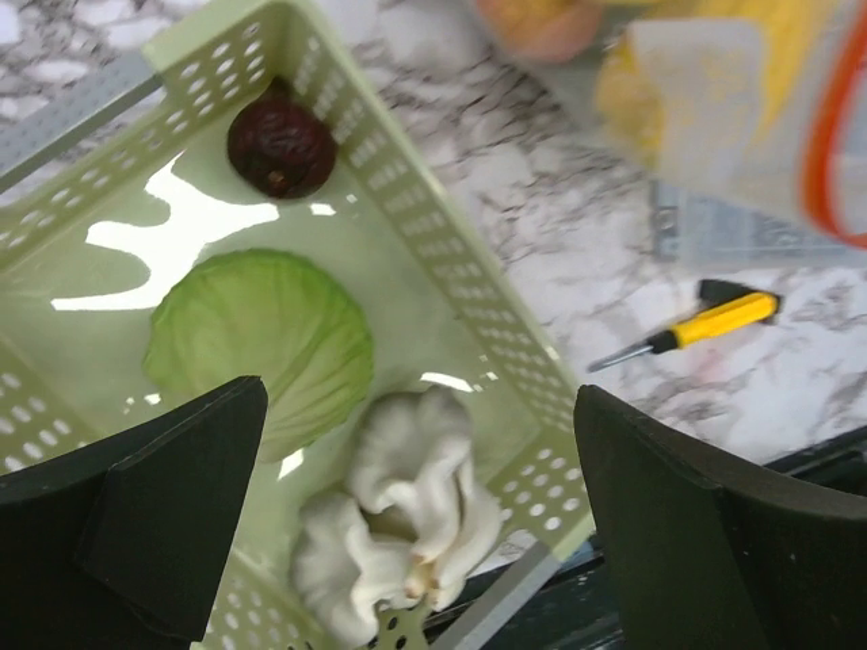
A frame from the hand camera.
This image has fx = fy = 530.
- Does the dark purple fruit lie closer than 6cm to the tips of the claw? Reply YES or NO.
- NO
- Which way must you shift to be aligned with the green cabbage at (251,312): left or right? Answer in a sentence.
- To grasp the green cabbage, the jaws have to slide left.
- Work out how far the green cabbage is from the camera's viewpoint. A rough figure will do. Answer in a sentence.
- From where the picture was taken, the green cabbage is about 22cm away.
